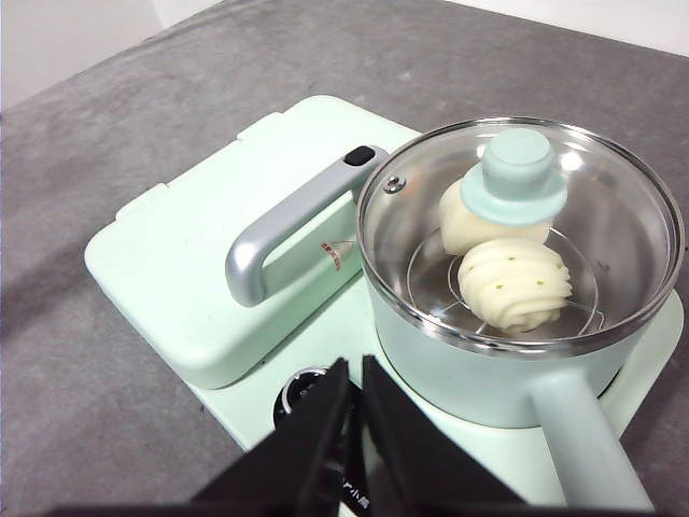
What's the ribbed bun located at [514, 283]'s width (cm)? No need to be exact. 6 centimeters
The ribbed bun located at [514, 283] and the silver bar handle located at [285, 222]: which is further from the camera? the silver bar handle
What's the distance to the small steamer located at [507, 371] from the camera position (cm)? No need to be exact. 22 centimeters
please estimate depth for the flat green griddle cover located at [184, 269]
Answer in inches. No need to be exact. 13 inches
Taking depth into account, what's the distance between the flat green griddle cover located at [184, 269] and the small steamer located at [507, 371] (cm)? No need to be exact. 22 centimeters
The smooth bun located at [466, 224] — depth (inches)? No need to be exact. 11 inches
